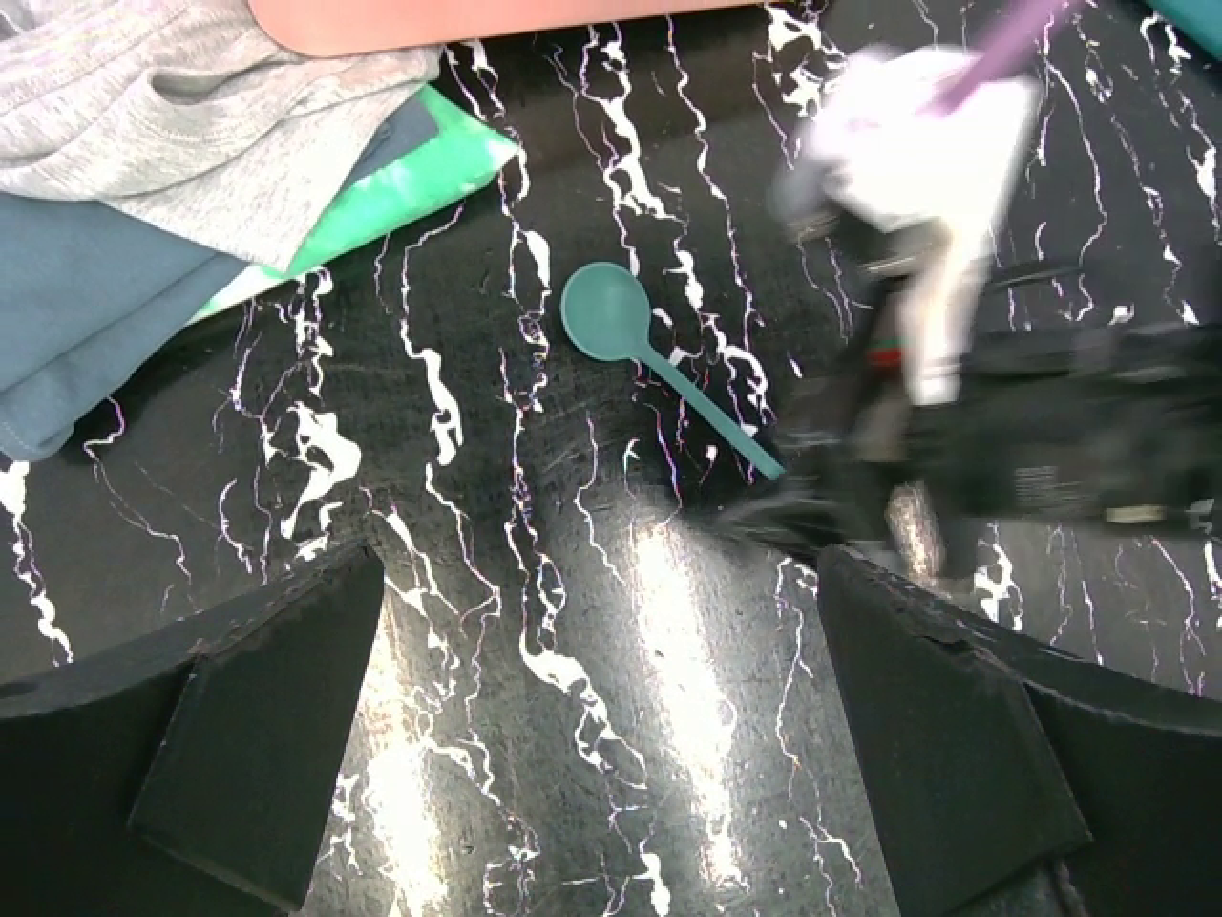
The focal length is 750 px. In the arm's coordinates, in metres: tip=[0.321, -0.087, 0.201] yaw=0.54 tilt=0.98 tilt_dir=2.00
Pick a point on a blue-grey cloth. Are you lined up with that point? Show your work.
Blue-grey cloth: pixel (100, 287)
Going straight down, the gripper lands at: (543, 551)
Gap right in the image ~ -0.173 m
Gap up in the image ~ 0.099 m
Image right, in the arm's axes = (cos(yaw), sin(yaw)) = (cos(0.54), sin(0.54)) = (0.858, 0.514)
Image up, in the arm's axes = (-sin(yaw), cos(yaw)) = (-0.514, 0.858)
Move = gap right * image right + gap up * image up = -0.173 * (0.858, 0.514) + 0.099 * (-0.514, 0.858) = (-0.199, -0.004) m
Target = tip + move = (0.321, -0.087) + (-0.199, -0.004) = (0.122, -0.091) m
Length of the move = sqrt((-0.199)**2 + (-0.004)**2) = 0.199 m
Lined up (within 0.02 m)? 0.199 >= 0.02, so no
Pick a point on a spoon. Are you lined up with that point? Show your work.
Spoon: pixel (604, 304)
Going straight down, the gripper lands at: (543, 551)
Gap right in the image ~ 0.023 m
Gap up in the image ~ 0.111 m
Image right, in the arm's axes = (cos(yaw), sin(yaw)) = (cos(0.54), sin(0.54)) = (0.858, 0.514)
Image up, in the arm's axes = (-sin(yaw), cos(yaw)) = (-0.514, 0.858)
Move = gap right * image right + gap up * image up = 0.023 * (0.858, 0.514) + 0.111 * (-0.514, 0.858) = (-0.037, 0.107) m
Target = tip + move = (0.321, -0.087) + (-0.037, 0.107) = (0.284, 0.020) m
Length of the move = sqrt((-0.037)**2 + 0.107**2) = 0.113 m
Lined up (within 0.02 m)? 0.113 >= 0.02, so no
